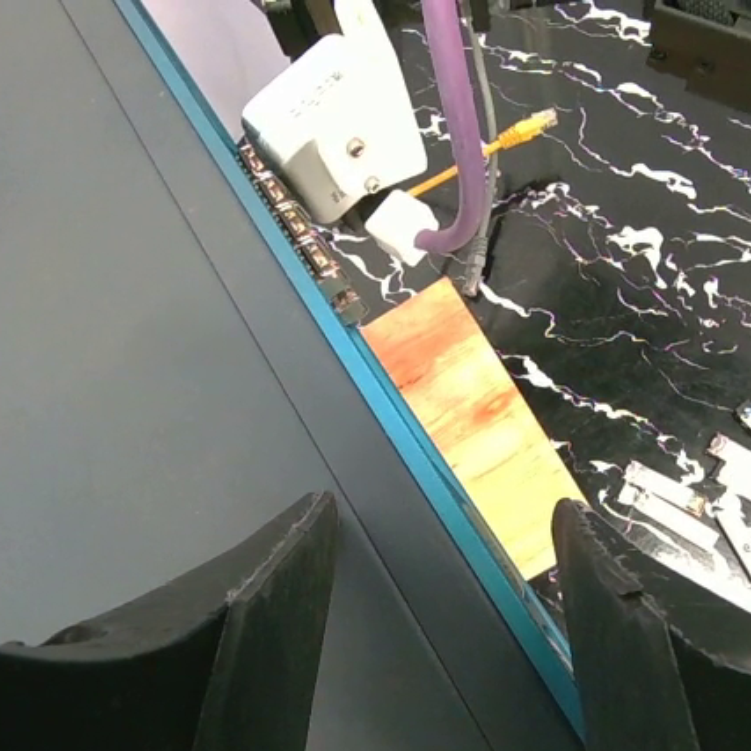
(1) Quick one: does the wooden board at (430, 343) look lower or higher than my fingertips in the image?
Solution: Higher
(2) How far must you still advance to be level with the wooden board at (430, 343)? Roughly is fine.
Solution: 30 centimetres
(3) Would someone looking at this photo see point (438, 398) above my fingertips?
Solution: Yes
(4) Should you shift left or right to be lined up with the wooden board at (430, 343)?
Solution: Left
